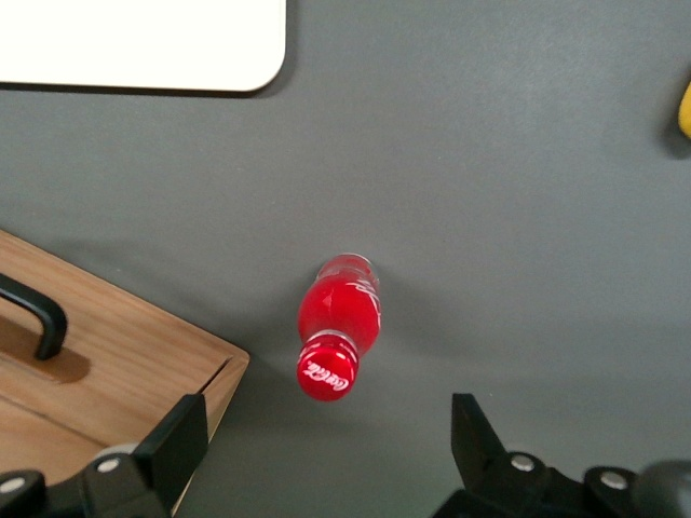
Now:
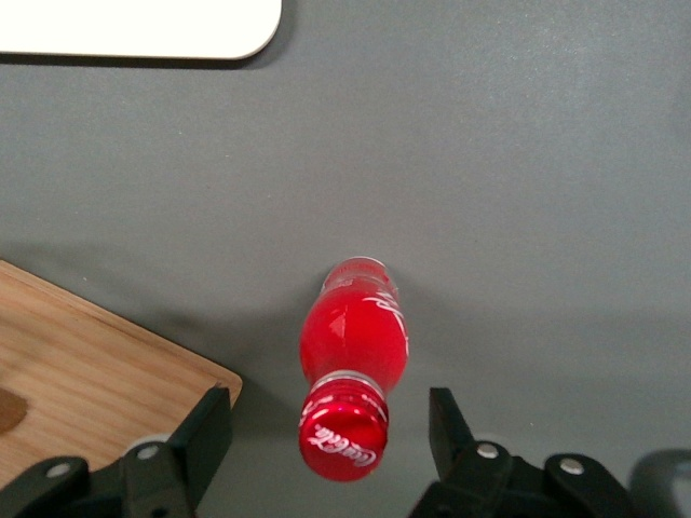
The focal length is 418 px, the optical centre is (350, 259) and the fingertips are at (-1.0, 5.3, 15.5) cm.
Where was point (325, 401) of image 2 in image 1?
[315, 346]
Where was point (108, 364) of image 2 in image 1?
[142, 337]
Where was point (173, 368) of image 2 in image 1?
[193, 343]
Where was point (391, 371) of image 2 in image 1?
[365, 337]
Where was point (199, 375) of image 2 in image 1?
[214, 349]
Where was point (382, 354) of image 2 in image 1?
[358, 323]
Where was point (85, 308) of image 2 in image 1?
[119, 293]
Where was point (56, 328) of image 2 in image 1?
[100, 309]
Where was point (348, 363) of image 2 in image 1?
[332, 326]
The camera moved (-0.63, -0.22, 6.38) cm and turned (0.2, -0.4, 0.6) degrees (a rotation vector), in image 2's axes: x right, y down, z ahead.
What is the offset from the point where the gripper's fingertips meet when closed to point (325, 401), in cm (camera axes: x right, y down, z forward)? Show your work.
In image 1: (315, 346)
Lens distortion: small
Without the rotation = (315, 346) rotated by (-0.2, 0.4, -0.6) degrees = (319, 348)
Shift in y = 348 - 401 = -53 px
Pixels from centre = 348 - 259 = 89 px
Depth = (focal length * move down - pixels from centre * move ahead) / shift = (418 * (-0.22) - 89 * 6.38) / (-53) = (-91.96 - 567.82) / (-53) = -659.78 / (-53) = 12.4 cm
Right of the camera = (x - centre x) * depth / focal length = (325 - 350) * 12.4 / 418 = -0.7 cm
Down from the camera = (y - centre y) * depth / focal length = (401 - 259) * 12.4 / 418 = 4.2 cm
From the fingertips = (right, down, depth) - fingertips = (-0.7, 4.2, 12.4) - (-1.0, 5.3, 15.5) = (0.3, -1.1, -3.1) cm
Would closing now pinch that exact spot? maybe
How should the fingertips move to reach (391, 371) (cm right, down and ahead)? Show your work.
In image 1: (365, 337)
Lens distortion: small
Without the rotation = (365, 337) rotated by (-0.2, 0.4, -0.6) degrees = (369, 338)
Shift in y = 338 - 371 = -33 px
Pixels from centre = 338 - 259 = 79 px
Depth = (focal length * move down - pixels from centre * move ahead) / shift = (418 * (-0.22) - 79 * 6.38) / (-33) = (-91.96 - 504.02) / (-33) = -595.98 / (-33) = 18.1 cm
Right of the camera = (x - centre x) * depth / focal length = (391 - 350) * 18.1 / 418 = 1.8 cm
Down from the camera = (y - centre y) * depth / focal length = (371 - 259) * 18.1 / 418 = 4.8 cm
From the fingertips = (right, down, depth) - fingertips = (1.8, 4.8, 18.1) - (-1.0, 5.3, 15.5) = (2.8, -0.5, 2.6) cm
Would closing now pinch that exact spot? no
